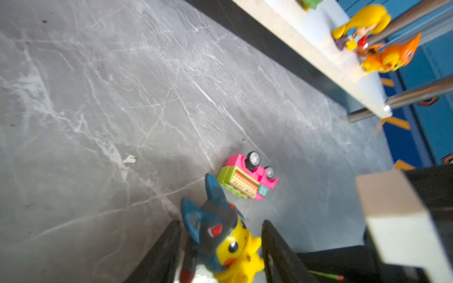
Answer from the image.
[request] To get my fingers lined up with the hooded yellow figurine located at <371, 19>, which way and how far do I move sideways (cm)? Just the number. Positive means left.
[reply] -19.7
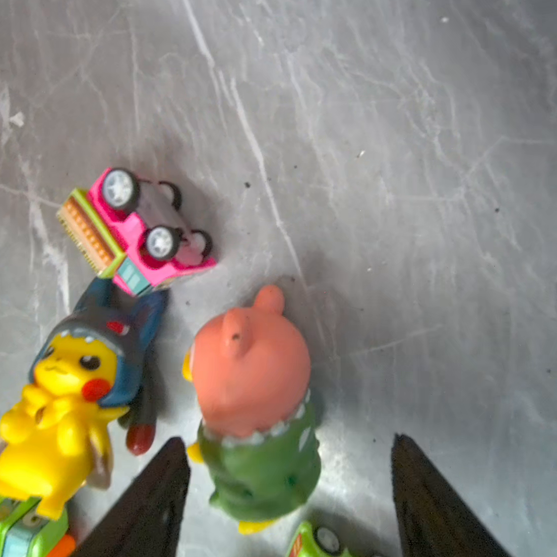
[request] To get my fingers lined up with the orange animal figurine located at <247, 359>, which way and how far do I move sideways (cm)? Just the number. Use signs: + is left.
[reply] +1.1
